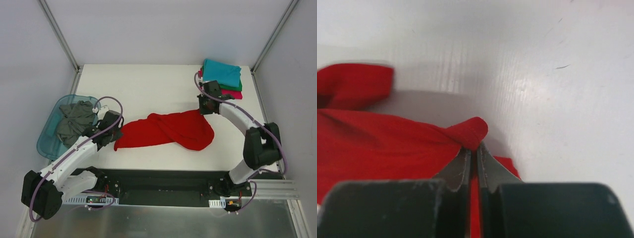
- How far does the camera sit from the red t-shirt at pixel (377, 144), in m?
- 0.201m
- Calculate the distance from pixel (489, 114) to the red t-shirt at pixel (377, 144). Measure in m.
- 0.125m
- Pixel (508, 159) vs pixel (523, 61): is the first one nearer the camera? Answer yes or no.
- no
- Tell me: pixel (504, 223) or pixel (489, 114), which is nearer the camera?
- pixel (504, 223)
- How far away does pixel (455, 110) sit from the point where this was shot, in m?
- 0.221m
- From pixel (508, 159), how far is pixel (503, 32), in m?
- 0.143m
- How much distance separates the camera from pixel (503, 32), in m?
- 0.196m
